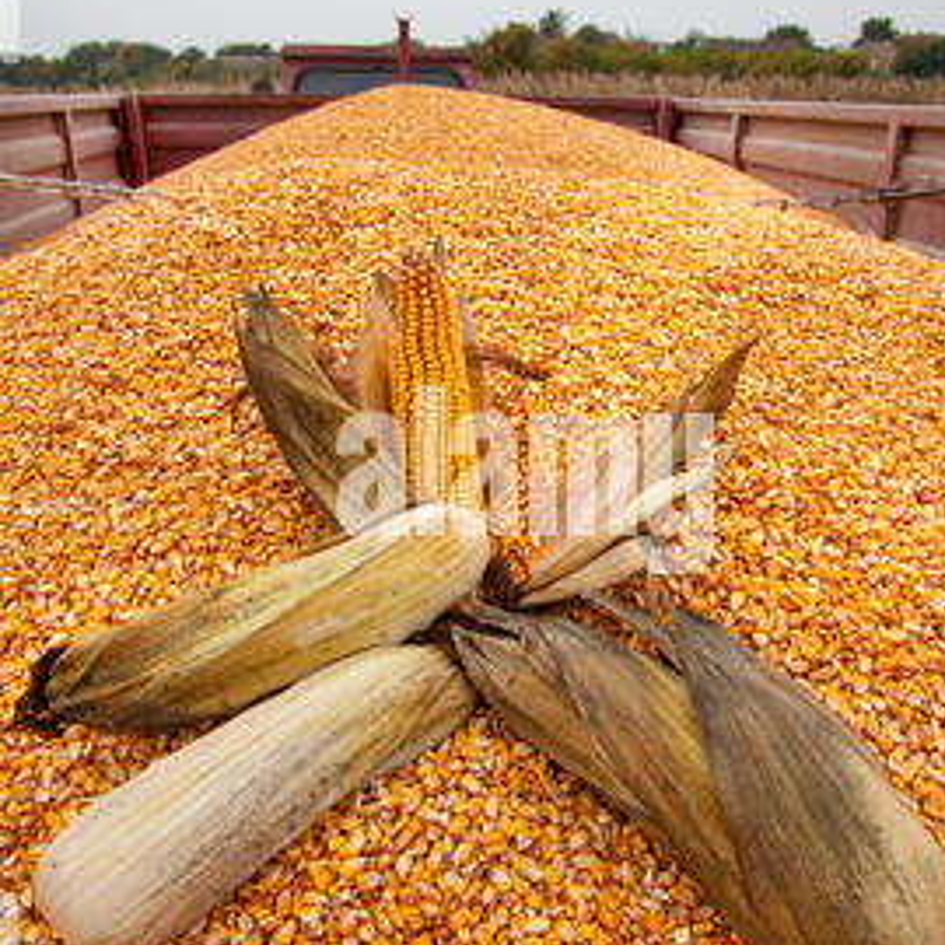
Input: Before I do anything, I need to know how wide the corn cob @ (x=260, y=628) is.
A. 0.080m
B. 0.042m
Output: B
Input: Find the depth of the corn cob @ (x=260, y=628).
A. 1.550m
B. 0.820m
C. 0.230m
D. 0.434m
Output: D
Input: How far away from the viewer does the dried corn husk @ (x=757, y=817) sit?
A. 0.389m
B. 2.299m
C. 1.271m
D. 0.703m
Output: A
